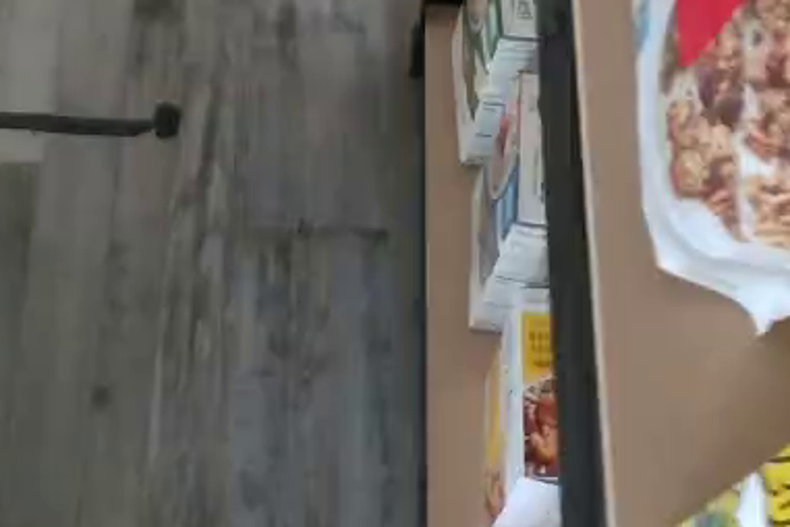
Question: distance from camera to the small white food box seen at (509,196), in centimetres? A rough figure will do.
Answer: About 89 centimeters.

